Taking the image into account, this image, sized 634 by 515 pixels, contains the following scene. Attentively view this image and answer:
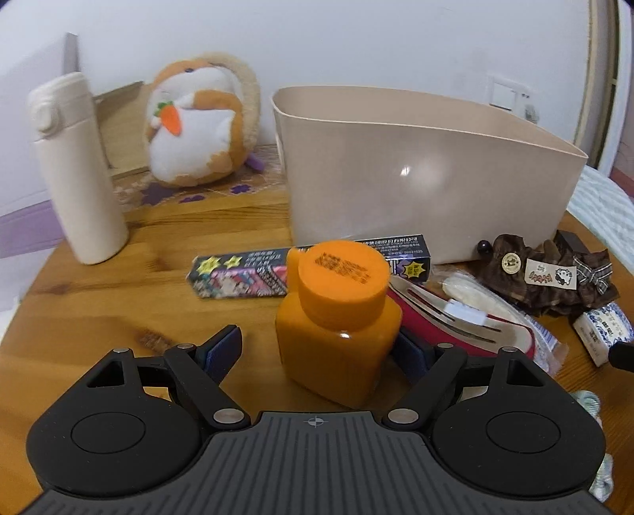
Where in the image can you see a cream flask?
(75, 170)

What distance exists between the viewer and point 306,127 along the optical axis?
0.161 metres

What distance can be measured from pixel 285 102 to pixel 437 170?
19.7cm

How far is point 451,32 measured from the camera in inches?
15.73

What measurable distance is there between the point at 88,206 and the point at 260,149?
31.1cm

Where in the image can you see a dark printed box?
[254,273]

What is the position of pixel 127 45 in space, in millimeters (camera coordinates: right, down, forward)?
(-316, -360, 320)

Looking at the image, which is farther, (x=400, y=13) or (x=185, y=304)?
(x=400, y=13)

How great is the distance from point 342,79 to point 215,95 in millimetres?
255

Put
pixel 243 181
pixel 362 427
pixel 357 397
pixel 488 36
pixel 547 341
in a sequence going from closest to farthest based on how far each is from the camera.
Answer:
1. pixel 362 427
2. pixel 357 397
3. pixel 547 341
4. pixel 243 181
5. pixel 488 36

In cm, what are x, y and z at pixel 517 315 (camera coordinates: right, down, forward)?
(14.2, 4.0, 17.0)

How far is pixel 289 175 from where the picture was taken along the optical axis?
0.651 feet

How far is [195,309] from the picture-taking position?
0.200m

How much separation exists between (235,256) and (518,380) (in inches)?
7.22

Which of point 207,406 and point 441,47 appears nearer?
point 207,406

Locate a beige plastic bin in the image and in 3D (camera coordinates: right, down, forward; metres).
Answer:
(428, 174), at (0.073, -0.055, 0.176)

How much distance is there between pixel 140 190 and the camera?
36.0 cm

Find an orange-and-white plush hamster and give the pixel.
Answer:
(197, 123)

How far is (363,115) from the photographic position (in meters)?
0.333

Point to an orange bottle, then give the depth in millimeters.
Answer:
(337, 317), 102 millimeters

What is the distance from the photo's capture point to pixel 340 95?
1.032ft

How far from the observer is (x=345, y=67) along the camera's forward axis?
17.04 inches
